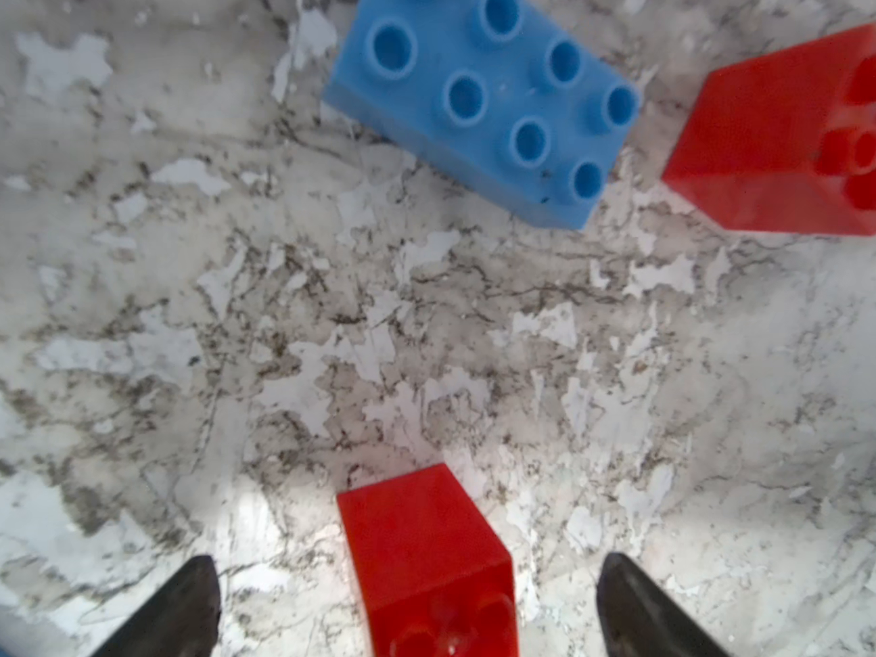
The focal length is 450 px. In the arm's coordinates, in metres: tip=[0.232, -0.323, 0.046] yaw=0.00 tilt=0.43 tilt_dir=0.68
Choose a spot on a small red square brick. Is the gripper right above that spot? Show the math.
Small red square brick: at (429, 576)
Spot straight below the gripper: (394, 561)
Offset right in the picture ≈ 0.007 m
Offset up in the picture ≈ -0.002 m
Picture right, in the arm's axes = (cos(yaw), sin(yaw)) = (cos(0.00), sin(0.00)) = (1.000, 0.000)
Picture up, in the arm's axes = (-sin(yaw), cos(yaw)) = (0.000, 1.000)
Move = offset right × picture right + offset up × picture up = 0.007 × (1.000, 0.000) + (-0.002) × (0.000, 1.000) = (0.007, -0.002) m
New position = tip + move = (0.232, -0.323) + (0.007, -0.002) = (0.239, -0.325) m
Distance to move = √(0.007² + (-0.002)²) = 0.007 m
Lined up (within 0.02 m)? 0.007 < 0.02, so yes
